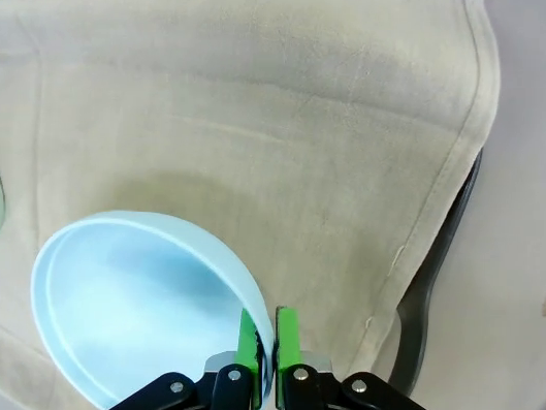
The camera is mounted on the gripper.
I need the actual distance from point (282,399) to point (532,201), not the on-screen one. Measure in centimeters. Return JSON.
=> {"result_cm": 15}
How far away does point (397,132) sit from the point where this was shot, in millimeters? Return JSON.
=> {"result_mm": 143}
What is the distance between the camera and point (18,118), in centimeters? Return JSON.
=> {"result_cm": 17}
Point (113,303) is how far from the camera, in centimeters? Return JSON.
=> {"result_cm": 16}
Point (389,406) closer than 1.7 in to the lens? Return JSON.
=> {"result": false}
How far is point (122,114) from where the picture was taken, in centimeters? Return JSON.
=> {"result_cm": 16}
